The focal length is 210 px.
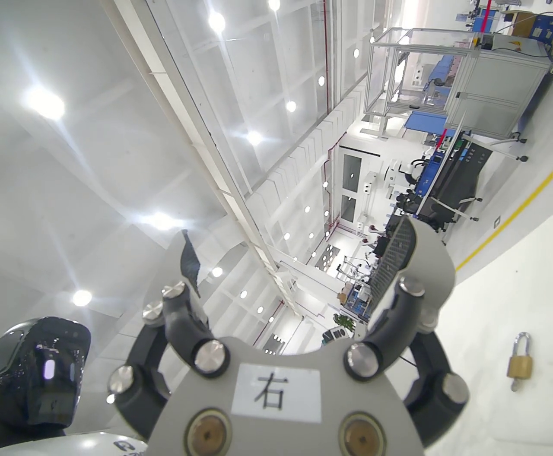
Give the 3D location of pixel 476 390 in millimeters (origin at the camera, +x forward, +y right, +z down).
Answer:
(369, 398, 362)

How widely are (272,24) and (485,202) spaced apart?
457.7cm

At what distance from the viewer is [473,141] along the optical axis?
225.3cm

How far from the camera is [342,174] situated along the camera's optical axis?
7106mm

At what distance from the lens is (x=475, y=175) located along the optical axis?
99.40 inches

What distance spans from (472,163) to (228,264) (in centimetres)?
463.4

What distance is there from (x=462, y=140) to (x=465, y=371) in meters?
3.092

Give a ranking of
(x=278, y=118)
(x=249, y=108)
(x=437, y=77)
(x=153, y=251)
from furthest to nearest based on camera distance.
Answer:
1. (x=278, y=118)
2. (x=249, y=108)
3. (x=153, y=251)
4. (x=437, y=77)

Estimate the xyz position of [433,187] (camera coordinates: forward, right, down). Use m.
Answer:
(2.965, 2.240, -0.373)

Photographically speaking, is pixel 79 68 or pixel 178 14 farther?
pixel 178 14

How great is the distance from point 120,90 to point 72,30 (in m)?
0.772

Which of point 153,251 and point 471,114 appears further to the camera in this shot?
point 153,251

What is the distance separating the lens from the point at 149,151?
303.3 cm

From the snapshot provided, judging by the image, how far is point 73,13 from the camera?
1.984 meters

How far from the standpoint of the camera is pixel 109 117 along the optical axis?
8.479 feet

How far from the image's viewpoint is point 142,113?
2.850 metres

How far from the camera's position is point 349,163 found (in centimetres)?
680.6

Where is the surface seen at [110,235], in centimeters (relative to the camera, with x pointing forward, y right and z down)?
(288.0, -245.6, 32.4)

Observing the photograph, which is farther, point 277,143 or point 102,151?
point 277,143

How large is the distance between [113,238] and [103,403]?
2.925 meters

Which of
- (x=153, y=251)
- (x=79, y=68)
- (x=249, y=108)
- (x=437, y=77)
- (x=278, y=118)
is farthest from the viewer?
(x=278, y=118)

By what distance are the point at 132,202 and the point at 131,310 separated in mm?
1757

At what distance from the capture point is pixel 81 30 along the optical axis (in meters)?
2.099
